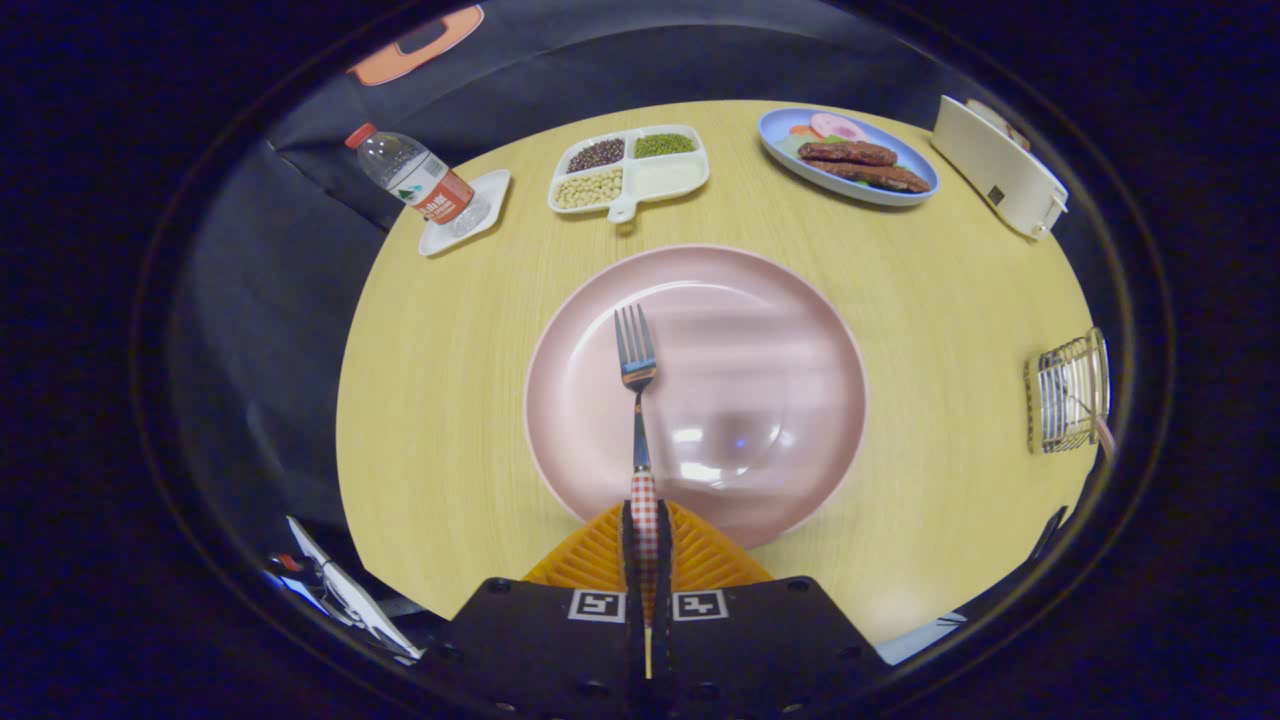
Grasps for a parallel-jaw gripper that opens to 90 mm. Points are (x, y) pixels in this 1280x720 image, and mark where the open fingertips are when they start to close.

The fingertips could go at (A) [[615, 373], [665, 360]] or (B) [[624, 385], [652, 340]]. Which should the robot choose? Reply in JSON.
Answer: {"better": "A", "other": "slips"}

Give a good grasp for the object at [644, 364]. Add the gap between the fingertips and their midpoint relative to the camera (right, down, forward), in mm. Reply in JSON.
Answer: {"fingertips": [[607, 371], [672, 353]], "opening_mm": 46, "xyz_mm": [-6, -4, 216]}

